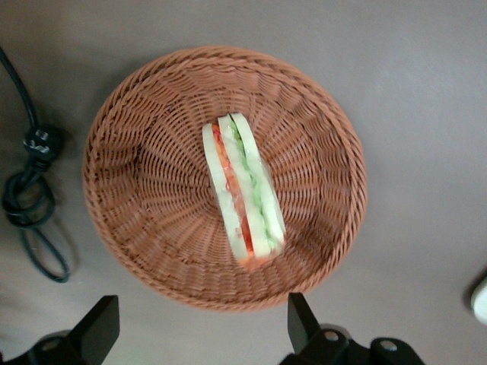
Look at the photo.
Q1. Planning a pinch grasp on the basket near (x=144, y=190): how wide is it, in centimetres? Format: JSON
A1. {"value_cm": 28.6}

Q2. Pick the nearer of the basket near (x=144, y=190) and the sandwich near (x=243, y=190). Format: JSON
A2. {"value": "sandwich"}

